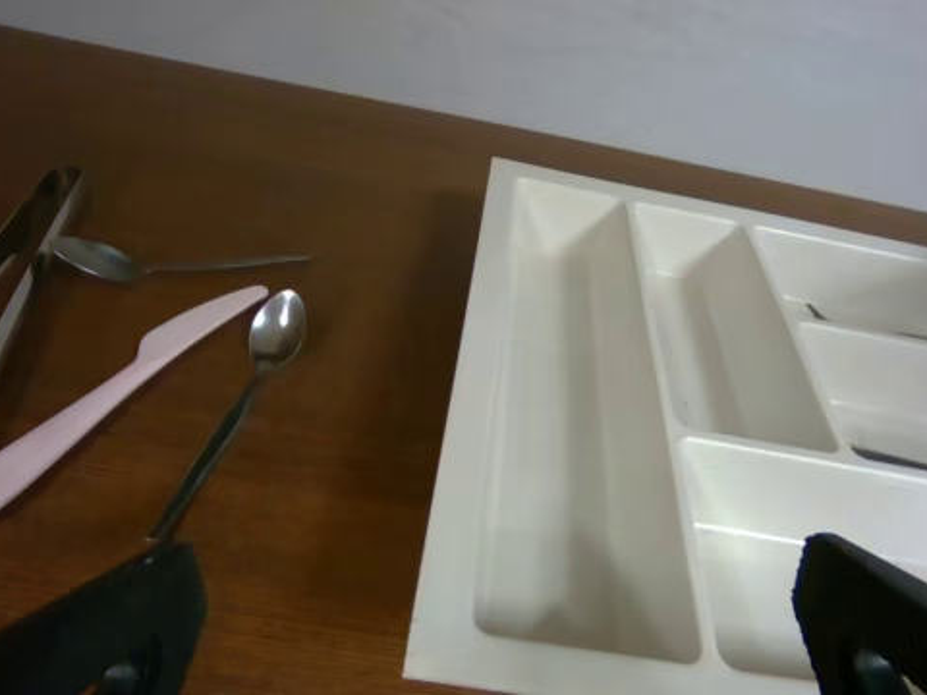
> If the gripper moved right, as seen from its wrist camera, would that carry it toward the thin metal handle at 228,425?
no
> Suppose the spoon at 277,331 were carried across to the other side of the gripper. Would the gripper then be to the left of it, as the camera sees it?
yes
